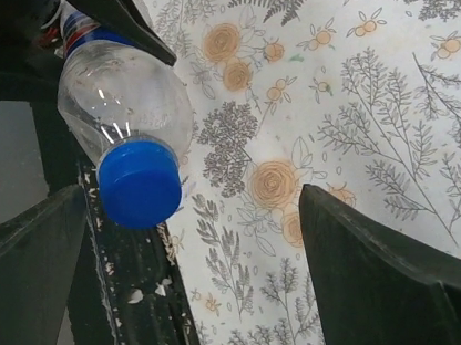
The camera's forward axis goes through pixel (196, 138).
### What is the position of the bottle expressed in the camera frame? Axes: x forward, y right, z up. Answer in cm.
(17.9, -3.0, 1.5)

